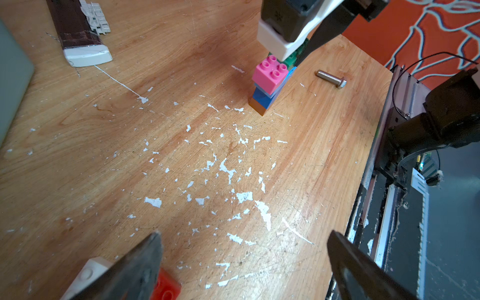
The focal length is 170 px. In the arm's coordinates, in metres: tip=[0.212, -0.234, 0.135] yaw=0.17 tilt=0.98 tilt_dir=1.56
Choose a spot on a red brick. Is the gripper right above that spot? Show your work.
Red brick: at (166, 288)
Spot straight below the gripper: (217, 240)
Error right in the image ≈ -0.046 m
Error up in the image ≈ -0.036 m
Image right, in the arm's axes = (cos(yaw), sin(yaw)) = (cos(0.17), sin(0.17)) = (0.986, 0.169)
Image up, in the arm's axes = (-sin(yaw), cos(yaw)) = (-0.169, 0.986)
Move = error right × image right + error up × image up = -0.046 × (0.986, 0.169) + (-0.036) × (-0.169, 0.986) = (-0.039, -0.043) m
Target = tip + move = (0.212, -0.234) + (-0.039, -0.043) = (0.173, -0.277) m
Distance to move = √((-0.039)² + (-0.043)²) = 0.058 m
Lined up (within 0.02 m)? 0.058 ≥ 0.02, so no
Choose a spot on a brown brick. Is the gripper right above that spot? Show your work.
Brown brick: at (257, 105)
Spot straight below the gripper: (217, 240)
Error right in the image ≈ 0.054 m
Error up in the image ≈ 0.189 m
Image right, in the arm's axes = (cos(yaw), sin(yaw)) = (cos(0.17), sin(0.17)) = (0.986, 0.169)
Image up, in the arm's axes = (-sin(yaw), cos(yaw)) = (-0.169, 0.986)
Move = error right × image right + error up × image up = 0.054 × (0.986, 0.169) + 0.189 × (-0.169, 0.986) = (0.021, 0.195) m
Target = tip + move = (0.212, -0.234) + (0.021, 0.195) = (0.233, -0.039) m
Distance to move = √(0.021² + 0.195²) = 0.196 m
Lined up (within 0.02 m)? 0.196 ≥ 0.02, so no
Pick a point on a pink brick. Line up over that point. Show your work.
Pink brick: at (270, 74)
Spot straight below the gripper: (217, 240)
Error right in the image ≈ 0.043 m
Error up in the image ≈ 0.170 m
Image right, in the arm's axes = (cos(yaw), sin(yaw)) = (cos(0.17), sin(0.17)) = (0.986, 0.169)
Image up, in the arm's axes = (-sin(yaw), cos(yaw)) = (-0.169, 0.986)
Move = error right × image right + error up × image up = 0.043 × (0.986, 0.169) + 0.170 × (-0.169, 0.986) = (0.014, 0.175) m
Target = tip + move = (0.212, -0.234) + (0.014, 0.175) = (0.226, -0.059) m
Distance to move = √(0.014² + 0.175²) = 0.176 m
Lined up already (within 0.02 m)? 0.176 ≥ 0.02, so no
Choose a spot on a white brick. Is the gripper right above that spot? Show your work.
White brick: at (88, 272)
Spot straight below the gripper: (217, 240)
Error right in the image ≈ -0.111 m
Error up in the image ≈ -0.022 m
Image right, in the arm's axes = (cos(yaw), sin(yaw)) = (cos(0.17), sin(0.17)) = (0.986, 0.169)
Image up, in the arm's axes = (-sin(yaw), cos(yaw)) = (-0.169, 0.986)
Move = error right × image right + error up × image up = -0.111 × (0.986, 0.169) + (-0.022) × (-0.169, 0.986) = (-0.106, -0.040) m
Target = tip + move = (0.212, -0.234) + (-0.106, -0.040) = (0.106, -0.274) m
Distance to move = √((-0.106)² + (-0.040)²) = 0.113 m
Lined up (within 0.02 m)? 0.113 ≥ 0.02, so no
